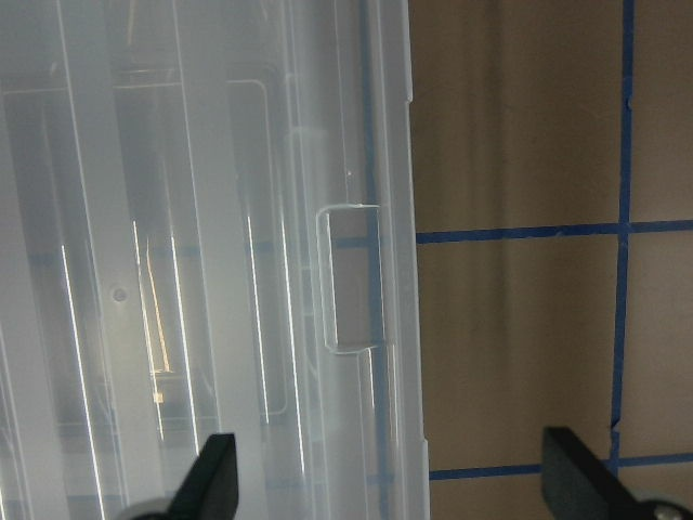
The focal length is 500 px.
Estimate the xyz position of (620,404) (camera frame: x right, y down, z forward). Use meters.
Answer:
(0.275, 0.144, 0.506)

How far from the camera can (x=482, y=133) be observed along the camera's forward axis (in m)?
0.453

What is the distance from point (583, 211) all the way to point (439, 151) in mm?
148

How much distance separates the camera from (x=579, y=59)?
1.457ft

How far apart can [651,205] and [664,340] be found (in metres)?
0.136

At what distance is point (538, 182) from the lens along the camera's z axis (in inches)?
18.25

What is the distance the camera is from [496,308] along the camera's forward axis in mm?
484

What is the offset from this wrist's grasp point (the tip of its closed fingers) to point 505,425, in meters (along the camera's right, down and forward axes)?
(0.146, 0.107, 0.346)

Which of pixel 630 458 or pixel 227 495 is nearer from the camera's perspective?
pixel 227 495

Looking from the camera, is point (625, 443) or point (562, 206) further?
point (625, 443)

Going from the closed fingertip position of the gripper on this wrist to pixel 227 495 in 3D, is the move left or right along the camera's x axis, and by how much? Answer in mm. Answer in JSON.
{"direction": "left", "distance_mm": 45}

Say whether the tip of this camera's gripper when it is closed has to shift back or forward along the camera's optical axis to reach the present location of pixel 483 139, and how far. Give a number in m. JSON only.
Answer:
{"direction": "forward", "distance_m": 0.294}

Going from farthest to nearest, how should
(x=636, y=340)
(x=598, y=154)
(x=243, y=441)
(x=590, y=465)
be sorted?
(x=636, y=340), (x=598, y=154), (x=243, y=441), (x=590, y=465)

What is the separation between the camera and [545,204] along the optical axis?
18.40 inches

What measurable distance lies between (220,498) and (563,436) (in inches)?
3.64

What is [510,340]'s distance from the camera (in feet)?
1.610

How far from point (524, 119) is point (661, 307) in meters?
0.229

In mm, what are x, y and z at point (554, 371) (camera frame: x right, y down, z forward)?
(205, 108, 498)

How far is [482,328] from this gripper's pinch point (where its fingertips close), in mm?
348

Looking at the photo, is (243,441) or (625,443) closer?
(243,441)

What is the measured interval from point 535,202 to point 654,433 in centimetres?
27.4

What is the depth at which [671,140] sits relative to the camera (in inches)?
18.13

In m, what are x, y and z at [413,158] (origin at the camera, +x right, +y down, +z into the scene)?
(0.059, -0.093, 0.456)

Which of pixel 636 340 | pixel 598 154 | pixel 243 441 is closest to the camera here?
pixel 243 441

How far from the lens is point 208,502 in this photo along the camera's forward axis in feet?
0.386

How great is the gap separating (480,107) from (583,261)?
17.6cm

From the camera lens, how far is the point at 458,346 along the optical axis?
19.29 inches
